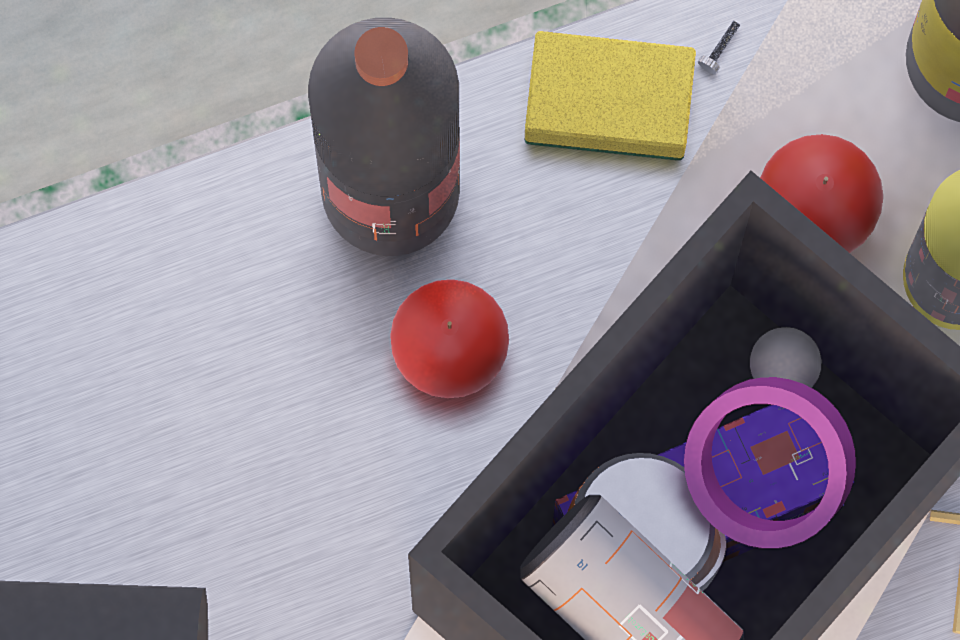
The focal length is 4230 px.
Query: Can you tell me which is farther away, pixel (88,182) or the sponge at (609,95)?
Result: Pixel (88,182)
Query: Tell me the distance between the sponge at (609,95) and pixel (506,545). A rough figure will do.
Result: Approximately 0.3 metres
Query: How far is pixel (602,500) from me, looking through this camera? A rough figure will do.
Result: Approximately 2.4 metres
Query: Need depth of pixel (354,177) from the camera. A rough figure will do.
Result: Approximately 2.5 metres
